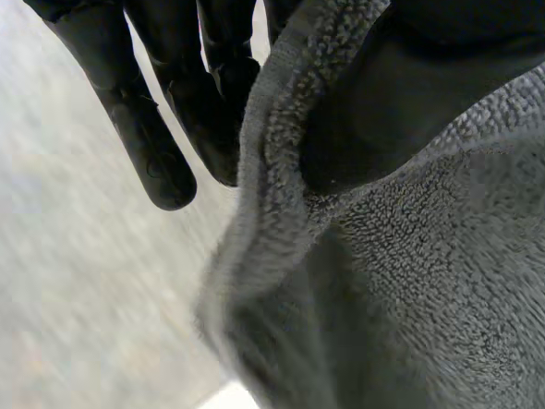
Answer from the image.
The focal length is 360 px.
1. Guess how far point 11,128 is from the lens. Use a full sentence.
Point 11,128 lies at roughly 478 millimetres from the camera.
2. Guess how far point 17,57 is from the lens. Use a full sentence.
Point 17,57 lies at roughly 486 millimetres from the camera.
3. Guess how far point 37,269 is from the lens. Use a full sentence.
Point 37,269 lies at roughly 477 millimetres from the camera.
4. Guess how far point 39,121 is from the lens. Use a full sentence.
Point 39,121 lies at roughly 492 millimetres from the camera.
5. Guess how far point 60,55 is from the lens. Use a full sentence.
Point 60,55 lies at roughly 509 millimetres from the camera.
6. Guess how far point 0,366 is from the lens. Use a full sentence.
Point 0,366 lies at roughly 452 millimetres from the camera.
